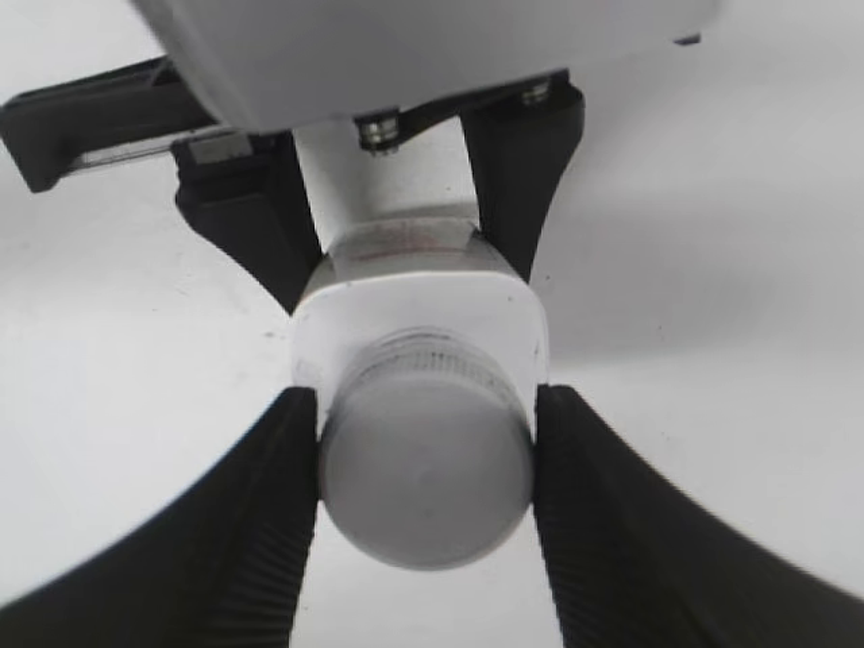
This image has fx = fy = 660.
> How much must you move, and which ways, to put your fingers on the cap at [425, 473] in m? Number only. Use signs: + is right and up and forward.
(-0.001, 0.000, -0.010)
